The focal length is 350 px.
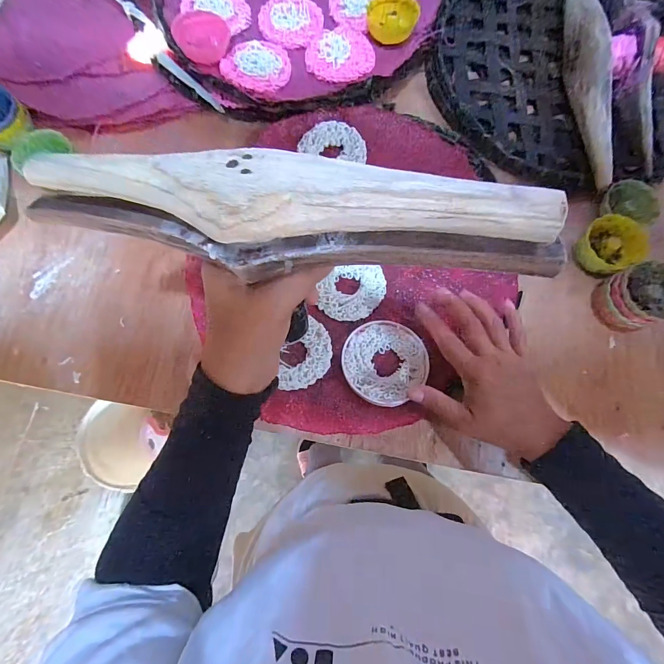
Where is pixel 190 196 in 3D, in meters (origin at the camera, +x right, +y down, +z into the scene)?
(-0.069, -0.066, 0.171)

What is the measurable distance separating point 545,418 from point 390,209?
24.5cm

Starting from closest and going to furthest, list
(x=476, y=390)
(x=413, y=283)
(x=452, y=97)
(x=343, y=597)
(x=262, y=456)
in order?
1. (x=343, y=597)
2. (x=476, y=390)
3. (x=413, y=283)
4. (x=452, y=97)
5. (x=262, y=456)

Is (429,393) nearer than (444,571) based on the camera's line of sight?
No

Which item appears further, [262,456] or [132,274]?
[262,456]

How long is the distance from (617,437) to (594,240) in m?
0.214

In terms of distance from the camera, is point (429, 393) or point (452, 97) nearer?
point (429, 393)

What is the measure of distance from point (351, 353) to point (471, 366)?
0.116 m

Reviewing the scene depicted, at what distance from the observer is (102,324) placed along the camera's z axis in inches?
15.08

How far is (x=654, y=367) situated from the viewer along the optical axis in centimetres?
37.8

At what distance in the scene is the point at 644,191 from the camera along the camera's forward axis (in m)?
0.397

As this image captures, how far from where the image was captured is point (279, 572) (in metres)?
0.244

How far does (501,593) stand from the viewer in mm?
220

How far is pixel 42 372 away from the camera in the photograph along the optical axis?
367 millimetres

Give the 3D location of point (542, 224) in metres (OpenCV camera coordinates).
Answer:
(0.086, -0.044, 0.143)

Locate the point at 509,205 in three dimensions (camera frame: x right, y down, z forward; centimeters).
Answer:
(7.3, -5.2, 14.5)

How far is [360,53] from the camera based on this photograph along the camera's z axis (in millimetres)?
416

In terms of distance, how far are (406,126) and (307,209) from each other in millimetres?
337

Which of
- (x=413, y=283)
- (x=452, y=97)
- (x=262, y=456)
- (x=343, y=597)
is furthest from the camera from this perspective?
(x=262, y=456)

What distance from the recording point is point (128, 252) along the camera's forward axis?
401mm

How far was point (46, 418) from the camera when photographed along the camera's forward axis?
0.773 metres

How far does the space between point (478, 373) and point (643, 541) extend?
17.8cm

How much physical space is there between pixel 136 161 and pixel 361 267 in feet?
0.803
